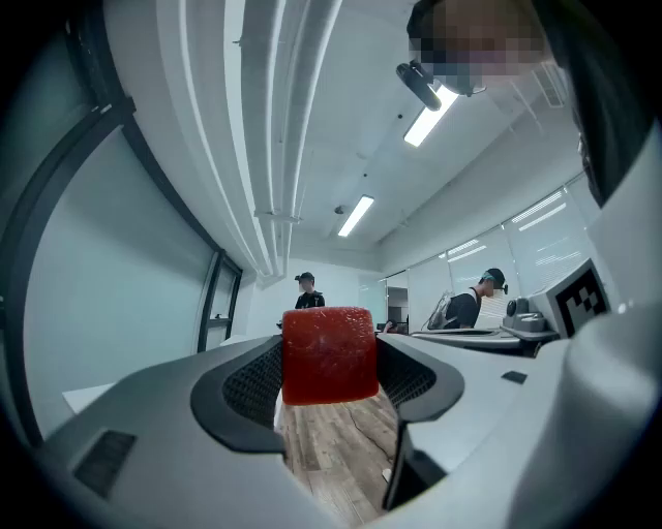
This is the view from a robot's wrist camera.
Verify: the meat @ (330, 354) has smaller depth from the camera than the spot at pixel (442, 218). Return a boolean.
true
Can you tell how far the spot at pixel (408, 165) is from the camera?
2.08 m
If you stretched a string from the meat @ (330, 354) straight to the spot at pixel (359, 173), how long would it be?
2.74 m
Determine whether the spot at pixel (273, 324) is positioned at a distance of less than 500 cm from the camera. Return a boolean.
true
